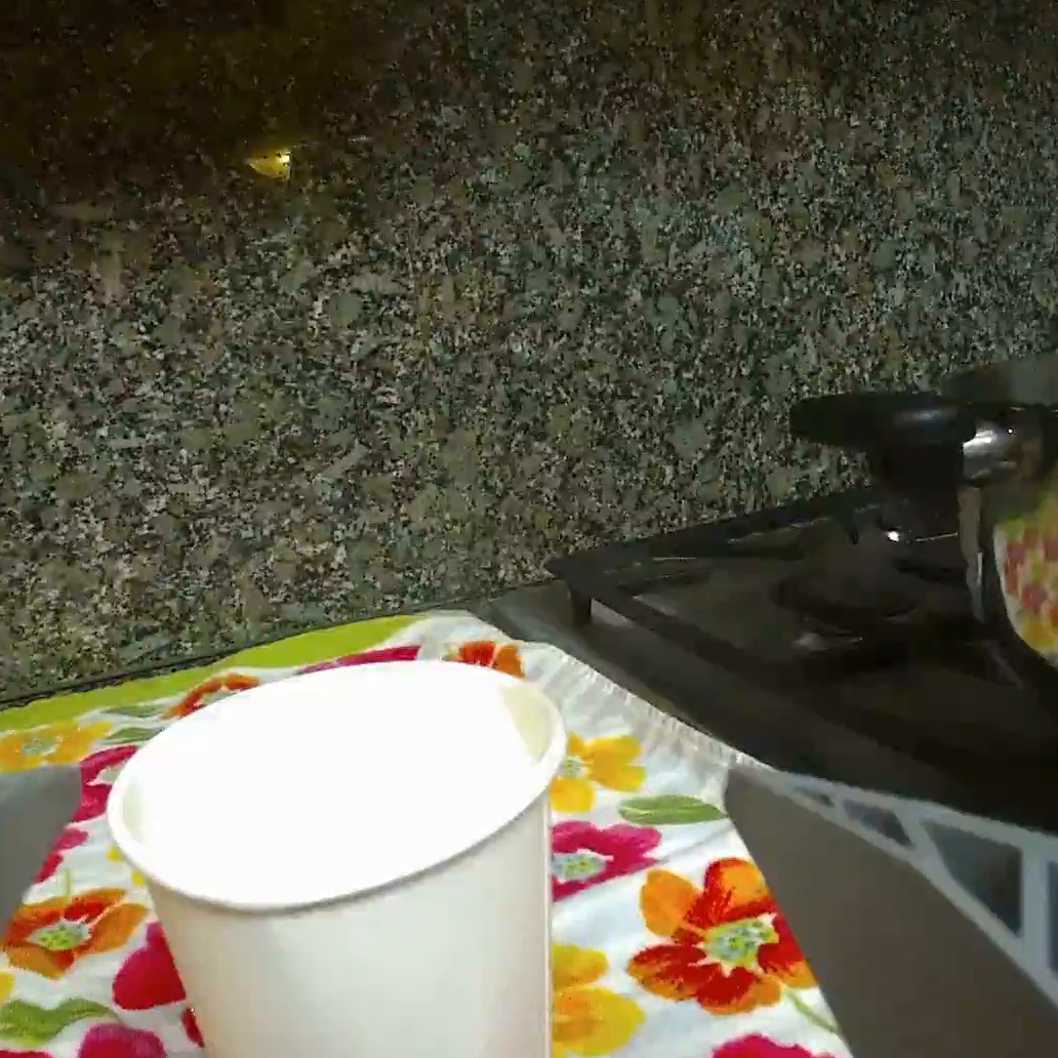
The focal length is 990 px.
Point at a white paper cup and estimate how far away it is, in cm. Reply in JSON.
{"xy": [331, 837], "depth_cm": 21.0}
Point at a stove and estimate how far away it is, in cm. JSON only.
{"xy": [805, 632], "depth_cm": 45.5}
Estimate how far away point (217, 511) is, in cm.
61.7
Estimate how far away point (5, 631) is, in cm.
59.3
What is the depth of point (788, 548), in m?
0.590
